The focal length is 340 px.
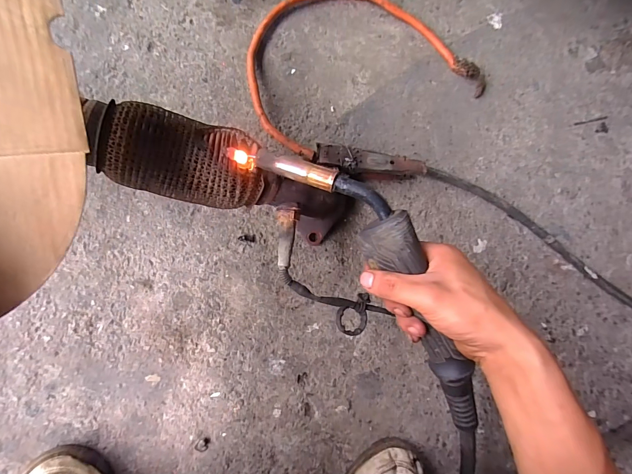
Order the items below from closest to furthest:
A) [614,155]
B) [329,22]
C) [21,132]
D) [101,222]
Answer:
[21,132] → [101,222] → [329,22] → [614,155]

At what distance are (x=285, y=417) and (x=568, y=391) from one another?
31.9 centimetres

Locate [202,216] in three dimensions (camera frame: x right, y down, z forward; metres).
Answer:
(-0.147, -0.027, 0.430)

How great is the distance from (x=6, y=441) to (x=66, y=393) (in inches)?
3.18

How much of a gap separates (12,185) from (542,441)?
393 mm

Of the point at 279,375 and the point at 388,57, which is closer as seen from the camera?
the point at 279,375

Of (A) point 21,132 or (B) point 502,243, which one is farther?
(B) point 502,243

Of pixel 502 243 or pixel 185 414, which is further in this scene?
pixel 502 243

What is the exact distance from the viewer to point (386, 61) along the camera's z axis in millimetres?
487

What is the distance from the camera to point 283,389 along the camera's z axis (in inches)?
17.34

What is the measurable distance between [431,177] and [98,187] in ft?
1.458

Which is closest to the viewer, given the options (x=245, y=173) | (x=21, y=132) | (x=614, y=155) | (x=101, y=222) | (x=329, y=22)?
(x=21, y=132)

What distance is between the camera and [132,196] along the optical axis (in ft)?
1.362

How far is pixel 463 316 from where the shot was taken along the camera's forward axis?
261mm

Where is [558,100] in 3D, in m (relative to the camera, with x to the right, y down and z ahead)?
(0.380, -0.214, 0.542)

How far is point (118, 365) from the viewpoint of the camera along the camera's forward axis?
1.327 feet

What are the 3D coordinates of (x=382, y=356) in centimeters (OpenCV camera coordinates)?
(9.1, 16.4, 46.8)

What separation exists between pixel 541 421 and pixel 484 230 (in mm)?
313

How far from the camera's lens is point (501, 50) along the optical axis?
0.528 meters

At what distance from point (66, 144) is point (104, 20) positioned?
0.314 meters

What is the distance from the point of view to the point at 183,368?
41.9cm

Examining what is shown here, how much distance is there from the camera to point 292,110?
458 mm

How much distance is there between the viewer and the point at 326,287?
458 mm
